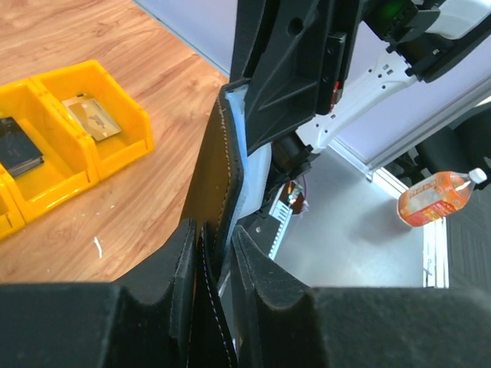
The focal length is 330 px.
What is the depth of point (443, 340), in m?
0.03
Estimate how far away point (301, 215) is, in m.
0.72
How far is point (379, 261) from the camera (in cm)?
75.9
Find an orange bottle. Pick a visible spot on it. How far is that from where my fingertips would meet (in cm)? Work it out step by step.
Where the fingertips would meet: at (215, 228), depth ≈ 14.9 cm
Orange bottle: at (437, 195), depth ≈ 78.6 cm
Ahead = object depth - fingertip depth = 78.6 - 14.9 = 63.7 cm
Right of the fingertips ≈ 52.9 cm
Down from the fingertips ≈ 0.2 cm
Total distance = √(ahead² + right² + down²) = √(63.7² + 52.9² + 0.2²) = 82.8 cm
